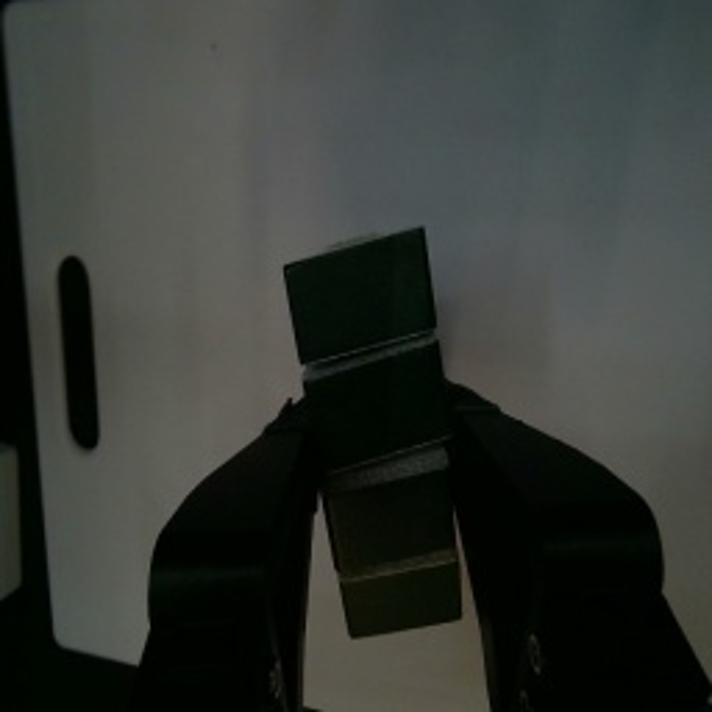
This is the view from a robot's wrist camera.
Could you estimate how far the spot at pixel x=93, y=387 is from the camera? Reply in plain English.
From the lens, the spot at pixel x=93, y=387 is about 24 cm away.
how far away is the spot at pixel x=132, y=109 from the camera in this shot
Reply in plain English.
The depth of the spot at pixel x=132, y=109 is 21 cm.
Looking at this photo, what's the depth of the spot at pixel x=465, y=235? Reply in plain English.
From the lens, the spot at pixel x=465, y=235 is about 18 cm away.
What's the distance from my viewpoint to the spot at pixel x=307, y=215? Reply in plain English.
The distance between the camera and the spot at pixel x=307, y=215 comes out to 20 cm.
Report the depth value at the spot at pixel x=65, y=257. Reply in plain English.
The z-distance from the camera to the spot at pixel x=65, y=257 is 23 cm.
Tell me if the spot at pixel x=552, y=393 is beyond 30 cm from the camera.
No
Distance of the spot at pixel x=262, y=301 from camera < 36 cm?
Yes
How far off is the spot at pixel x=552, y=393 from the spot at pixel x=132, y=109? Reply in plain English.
The distance from the spot at pixel x=132, y=109 to the spot at pixel x=552, y=393 is 22 cm.
